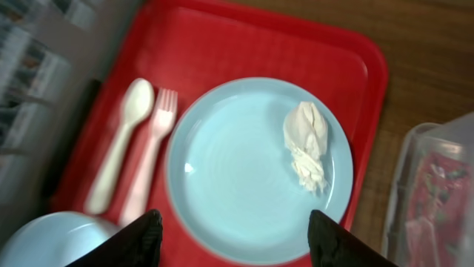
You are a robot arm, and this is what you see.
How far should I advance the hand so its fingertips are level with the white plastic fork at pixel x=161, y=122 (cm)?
Still 18.5 cm.
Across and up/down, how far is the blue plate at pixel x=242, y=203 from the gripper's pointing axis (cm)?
To line the gripper up with the blue plate at pixel x=242, y=203 in its own frame, it should move 0.8 cm to the right and 10.3 cm down.
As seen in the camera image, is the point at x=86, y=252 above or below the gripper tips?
In the camera image, the point at x=86, y=252 is below the gripper tips.
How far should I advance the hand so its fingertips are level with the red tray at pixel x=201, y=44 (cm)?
Still 24.6 cm.
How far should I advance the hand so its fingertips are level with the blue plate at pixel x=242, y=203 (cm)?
Still 12.9 cm.
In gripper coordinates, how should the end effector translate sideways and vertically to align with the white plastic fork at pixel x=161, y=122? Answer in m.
You'd move 0.085 m to the left and 0.033 m down.
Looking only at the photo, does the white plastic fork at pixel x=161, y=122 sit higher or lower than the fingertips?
In the photo, the white plastic fork at pixel x=161, y=122 appears higher than the fingertips.
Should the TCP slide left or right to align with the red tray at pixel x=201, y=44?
Left, judging by the image.
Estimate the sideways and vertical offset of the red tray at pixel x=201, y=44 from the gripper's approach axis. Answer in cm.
To line the gripper up with the red tray at pixel x=201, y=44 in its own frame, it should move 4.3 cm to the left and 4.8 cm up.
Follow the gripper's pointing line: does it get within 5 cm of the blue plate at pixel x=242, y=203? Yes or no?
no
